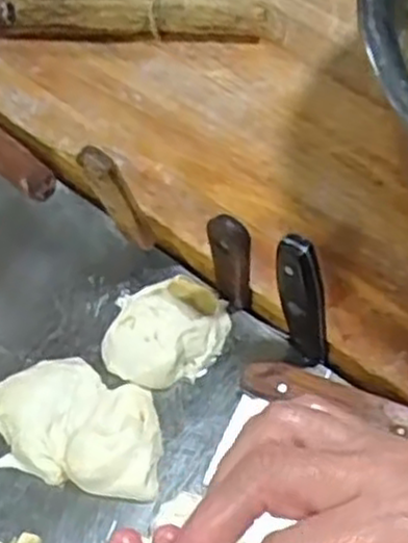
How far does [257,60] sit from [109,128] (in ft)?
0.554

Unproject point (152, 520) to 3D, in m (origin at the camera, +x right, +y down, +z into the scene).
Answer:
(-0.036, 0.175, 0.542)

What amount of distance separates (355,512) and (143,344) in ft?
1.299

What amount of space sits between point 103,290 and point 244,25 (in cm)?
32.7

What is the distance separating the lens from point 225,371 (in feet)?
2.045

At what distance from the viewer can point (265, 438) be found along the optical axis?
25.5 centimetres

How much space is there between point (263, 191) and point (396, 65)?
0.587 feet

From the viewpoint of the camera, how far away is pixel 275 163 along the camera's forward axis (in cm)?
74.0

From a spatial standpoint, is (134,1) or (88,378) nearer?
(88,378)

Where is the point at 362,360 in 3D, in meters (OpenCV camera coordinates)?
(0.123, 0.069, 0.616)

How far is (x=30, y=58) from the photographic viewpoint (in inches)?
32.40

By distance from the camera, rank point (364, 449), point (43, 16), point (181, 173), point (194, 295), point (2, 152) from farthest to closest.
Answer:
1. point (43, 16)
2. point (181, 173)
3. point (194, 295)
4. point (2, 152)
5. point (364, 449)

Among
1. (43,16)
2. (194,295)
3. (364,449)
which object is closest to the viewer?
(364,449)

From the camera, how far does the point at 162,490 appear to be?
0.560 m

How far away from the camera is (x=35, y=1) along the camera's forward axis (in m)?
0.820

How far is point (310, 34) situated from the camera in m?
0.853

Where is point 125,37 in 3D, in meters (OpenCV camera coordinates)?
(-0.079, -0.230, 0.848)

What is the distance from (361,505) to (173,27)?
2.232 ft

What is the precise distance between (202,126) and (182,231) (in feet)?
0.412

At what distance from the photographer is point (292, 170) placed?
0.736m

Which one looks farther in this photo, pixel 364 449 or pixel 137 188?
pixel 137 188

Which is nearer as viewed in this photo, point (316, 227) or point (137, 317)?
point (137, 317)

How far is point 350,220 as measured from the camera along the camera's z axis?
0.695 metres
